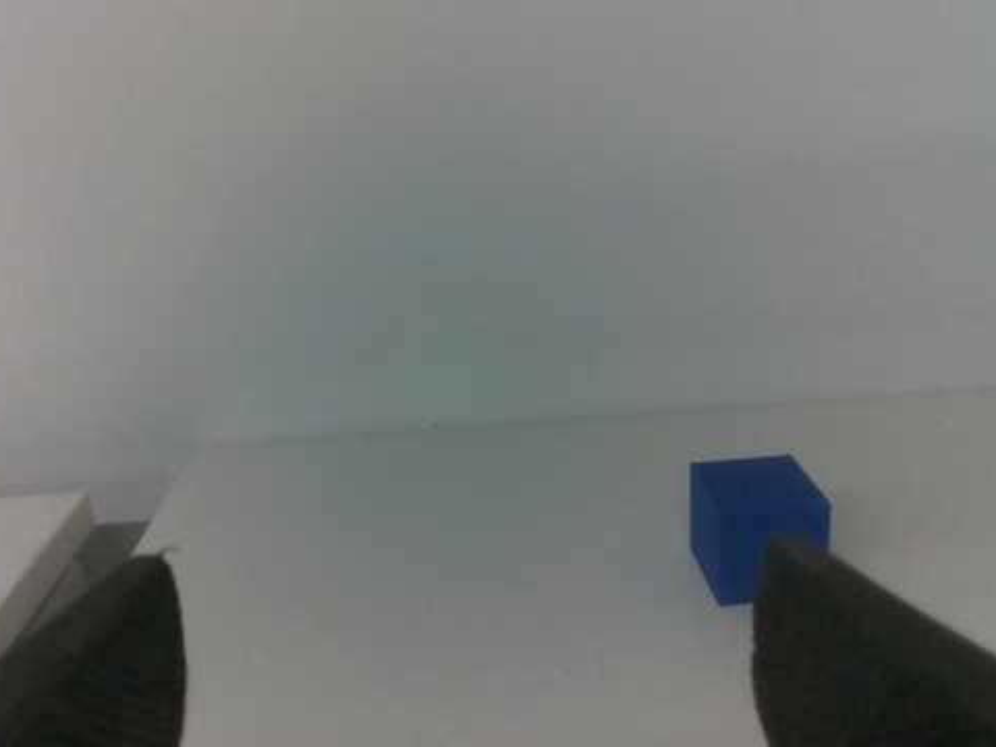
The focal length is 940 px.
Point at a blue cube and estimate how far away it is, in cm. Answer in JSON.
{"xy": [758, 501], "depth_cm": 44.0}
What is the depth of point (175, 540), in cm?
56.0
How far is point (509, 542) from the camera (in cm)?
52.0
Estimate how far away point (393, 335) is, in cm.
64.5
